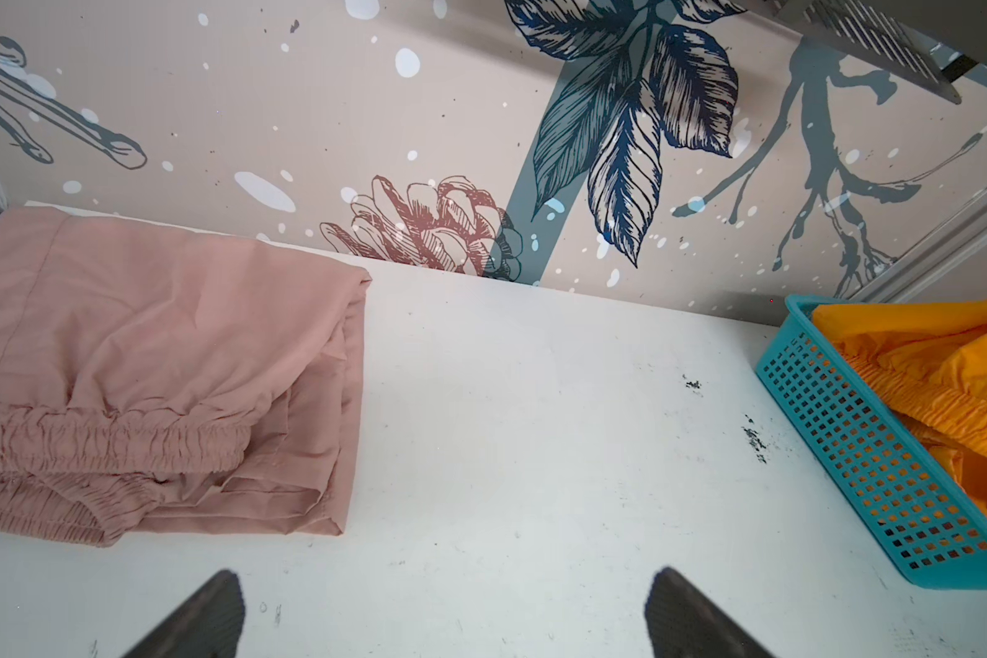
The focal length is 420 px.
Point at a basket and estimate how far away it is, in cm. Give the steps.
Location: (919, 541)
Opposite edges: (843, 494), (917, 440)
Span in pixels = sqrt((917 - 843)^2 + (494 - 440)^2) = 92 px
Real span ≈ 10.3 cm
Distance = focal length * real span / span in pixels = 420 * 10.3 / 92 = 47.0 cm
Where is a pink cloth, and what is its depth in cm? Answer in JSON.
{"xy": [120, 381], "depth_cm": 30.1}
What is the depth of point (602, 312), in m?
0.60
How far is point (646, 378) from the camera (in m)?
0.53
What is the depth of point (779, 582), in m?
0.40
